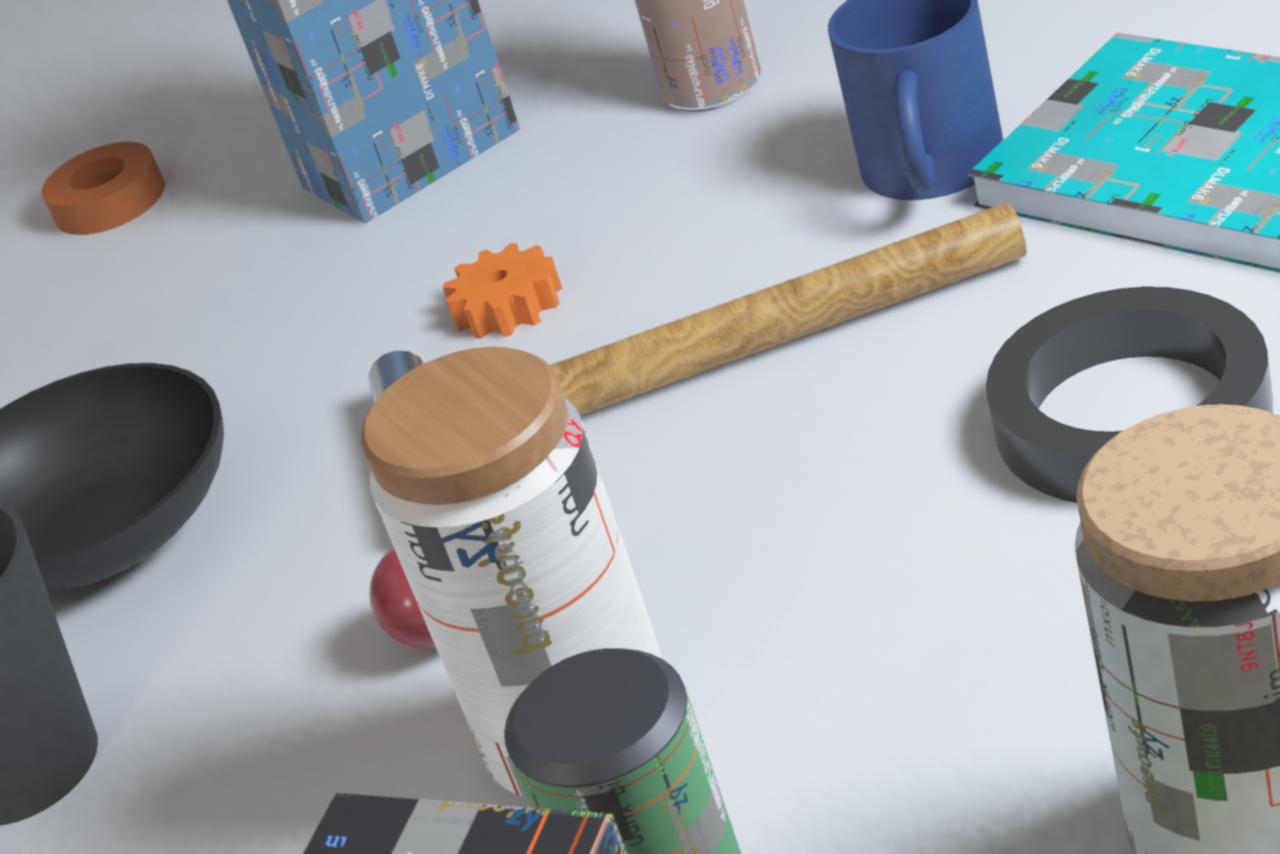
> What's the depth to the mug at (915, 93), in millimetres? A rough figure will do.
992 mm.
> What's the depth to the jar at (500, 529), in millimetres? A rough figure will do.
719 mm.
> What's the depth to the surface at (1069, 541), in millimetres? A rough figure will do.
839 mm.
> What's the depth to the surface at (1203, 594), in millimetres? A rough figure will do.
609 mm.
